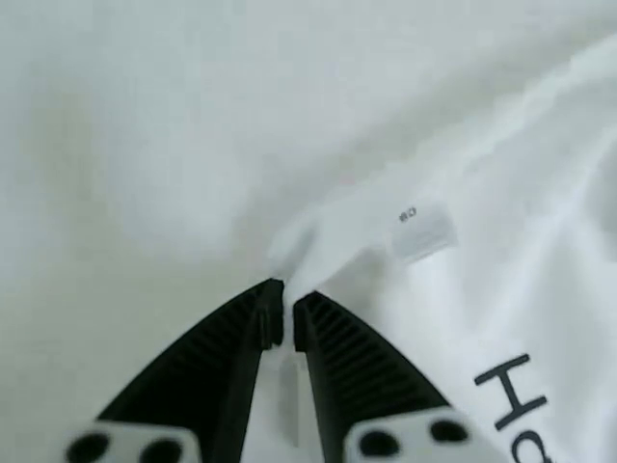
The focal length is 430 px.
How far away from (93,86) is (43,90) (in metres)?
0.021

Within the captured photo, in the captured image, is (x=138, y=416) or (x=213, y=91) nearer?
(x=138, y=416)

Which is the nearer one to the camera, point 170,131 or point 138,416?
point 138,416

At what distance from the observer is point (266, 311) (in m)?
0.117

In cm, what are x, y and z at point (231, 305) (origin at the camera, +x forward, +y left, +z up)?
(12.0, 2.1, -2.0)

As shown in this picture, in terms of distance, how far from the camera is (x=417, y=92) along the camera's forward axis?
14.1cm

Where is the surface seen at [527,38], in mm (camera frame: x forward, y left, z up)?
(136, -68, 60)

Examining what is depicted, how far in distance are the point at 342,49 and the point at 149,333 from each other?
4.78 inches

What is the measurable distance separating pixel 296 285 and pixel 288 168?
0.041 meters

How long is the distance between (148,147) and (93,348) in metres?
0.080

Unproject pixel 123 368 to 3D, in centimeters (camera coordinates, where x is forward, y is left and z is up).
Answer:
(16.5, 6.9, -5.2)

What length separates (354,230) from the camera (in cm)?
14.7

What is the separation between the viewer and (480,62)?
13.8 cm

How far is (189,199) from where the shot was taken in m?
0.158

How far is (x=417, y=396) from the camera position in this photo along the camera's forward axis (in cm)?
8.6

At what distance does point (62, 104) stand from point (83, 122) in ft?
0.038

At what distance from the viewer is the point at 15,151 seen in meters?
0.170

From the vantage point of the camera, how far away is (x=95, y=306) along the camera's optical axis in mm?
167

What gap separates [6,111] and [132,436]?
0.155m

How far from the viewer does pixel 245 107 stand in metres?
0.152
